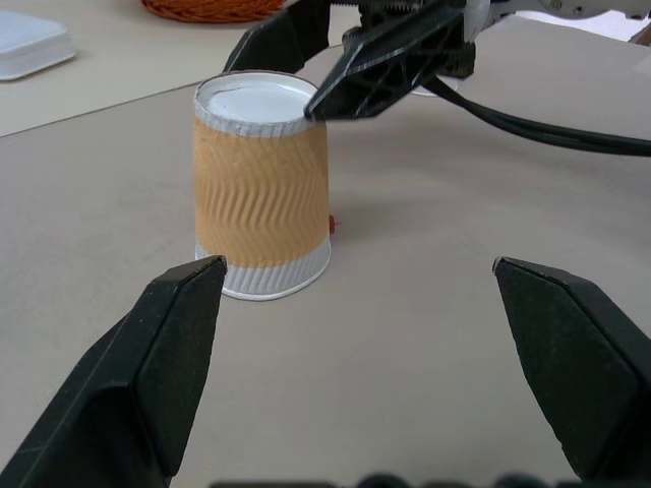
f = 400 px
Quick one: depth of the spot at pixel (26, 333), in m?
The spot at pixel (26, 333) appears at a camera distance of 0.170 m.
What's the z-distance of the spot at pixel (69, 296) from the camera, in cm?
The depth of the spot at pixel (69, 296) is 18.6 cm.
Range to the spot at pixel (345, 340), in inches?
Measured from the camera, the spot at pixel (345, 340) is 7.0 in away.
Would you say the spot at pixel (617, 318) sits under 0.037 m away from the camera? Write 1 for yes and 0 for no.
0
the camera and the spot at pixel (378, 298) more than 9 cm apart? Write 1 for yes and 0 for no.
1
